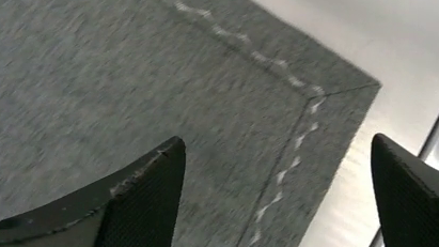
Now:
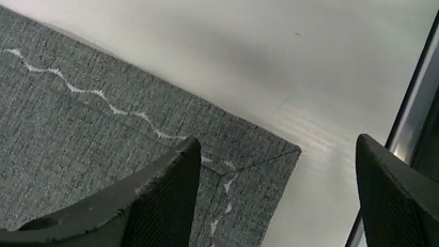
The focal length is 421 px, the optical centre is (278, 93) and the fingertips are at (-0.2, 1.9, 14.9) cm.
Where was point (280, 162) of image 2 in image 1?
[364, 92]
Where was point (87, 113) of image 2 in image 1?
[192, 30]
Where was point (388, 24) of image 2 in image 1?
out of view
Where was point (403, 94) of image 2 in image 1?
out of view
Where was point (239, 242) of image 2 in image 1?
[323, 155]
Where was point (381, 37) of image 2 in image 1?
out of view
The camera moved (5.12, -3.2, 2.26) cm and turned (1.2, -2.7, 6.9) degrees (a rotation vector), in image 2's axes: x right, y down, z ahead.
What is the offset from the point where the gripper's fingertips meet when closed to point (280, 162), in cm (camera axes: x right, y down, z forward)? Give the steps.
Same point in image 1: (364, 92)
Lens distortion: small
Corrected for the turn = (364, 92) rotated by (-1.2, 2.7, -6.9) degrees = (385, 89)
Parallax in x = 385 − 280 = 105 px
Pixels from centre = 385 − 278 = 107 px
Depth = (focal length × move right − pixels from centre × move ahead) / parallax = (421 × 5.12 − 107 × 2.26) / 105 = (2155.52 − 241.82) / 105 = 1913.7 / 105 = 18.2 cm
Right of the camera = (x − centre x) × depth / focal length = (280 − 278) × 18.2 / 421 = 0.1 cm
Down from the camera = (y − centre y) × depth / focal length = (162 − 93) × 18.2 / 421 = 3.0 cm
From the fingertips = (right, down, depth) − fingertips = (0.1, 3.0, 18.2) − (-0.2, 1.9, 14.9) = (0.3, 1.1, 3.3) cm
Would the fingertips close on that exact spot? no
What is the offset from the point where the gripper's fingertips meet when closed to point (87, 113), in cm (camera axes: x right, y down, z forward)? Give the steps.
Same point in image 1: (192, 30)
Lens distortion: small
Corrected for the turn = (192, 30) rotated by (-1.2, 2.7, -6.9) degrees = (206, 49)
Parallax in x = 206 − 87 = 119 px
Pixels from centre = 206 − 278 = -72 px
Depth = (focal length × move right − pixels from centre × move ahead) / parallax = (421 × 5.12 − (-72) × 2.26) / 119 = (2155.52 − (-162.72)) / 119 = 2318.24 / 119 = 19.5 cm
Right of the camera = (x − centre x) × depth / focal length = (87 − 278) × 19.5 / 421 = -8.8 cm
Down from the camera = (y − centre y) × depth / focal length = (113 − 93) × 19.5 / 421 = 0.9 cm
From the fingertips = (right, down, depth) − fingertips = (-8.8, 0.9, 19.5) − (-0.2, 1.9, 14.9) = (-8.6, -1.0, 4.6) cm
Would the fingertips close on that exact spot? no
